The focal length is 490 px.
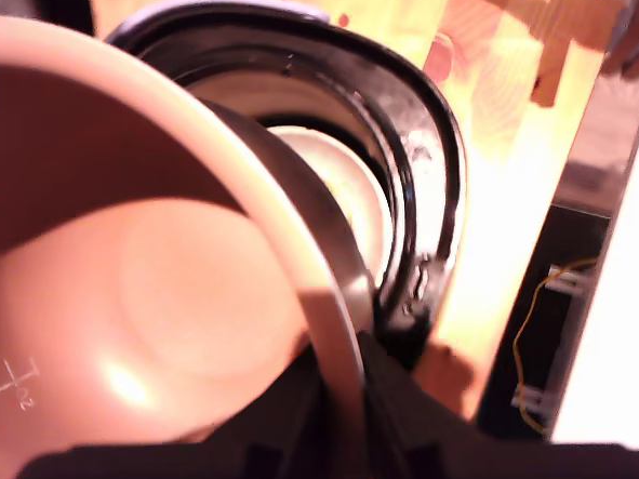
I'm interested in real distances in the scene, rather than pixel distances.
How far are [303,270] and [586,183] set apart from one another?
44.88 inches

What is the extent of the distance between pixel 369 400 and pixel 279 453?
0.096ft

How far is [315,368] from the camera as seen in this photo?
107 mm

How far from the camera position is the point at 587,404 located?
38.4 cm

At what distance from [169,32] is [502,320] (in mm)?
332

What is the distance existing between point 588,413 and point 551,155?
210 millimetres

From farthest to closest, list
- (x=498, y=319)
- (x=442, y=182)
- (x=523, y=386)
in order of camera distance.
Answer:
1. (x=523, y=386)
2. (x=498, y=319)
3. (x=442, y=182)

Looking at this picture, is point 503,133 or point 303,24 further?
point 503,133

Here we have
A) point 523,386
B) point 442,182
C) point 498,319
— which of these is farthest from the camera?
point 523,386

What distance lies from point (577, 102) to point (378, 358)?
393 millimetres

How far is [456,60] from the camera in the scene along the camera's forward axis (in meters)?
0.443

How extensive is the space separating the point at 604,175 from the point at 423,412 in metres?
1.162

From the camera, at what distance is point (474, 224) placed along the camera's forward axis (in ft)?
1.387

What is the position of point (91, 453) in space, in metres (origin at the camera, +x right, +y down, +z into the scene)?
(-0.027, 0.025, 0.059)

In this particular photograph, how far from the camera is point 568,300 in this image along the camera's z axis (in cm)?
99.4

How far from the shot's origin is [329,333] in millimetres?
99

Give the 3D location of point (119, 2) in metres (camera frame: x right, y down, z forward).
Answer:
(-0.211, -0.251, 0.518)

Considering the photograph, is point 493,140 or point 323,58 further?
point 493,140

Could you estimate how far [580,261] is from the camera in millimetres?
990

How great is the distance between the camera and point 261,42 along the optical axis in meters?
0.293

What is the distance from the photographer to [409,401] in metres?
0.092

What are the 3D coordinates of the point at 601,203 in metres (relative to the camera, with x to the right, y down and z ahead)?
(0.603, -0.076, 1.048)

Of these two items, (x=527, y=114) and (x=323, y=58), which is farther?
(x=527, y=114)
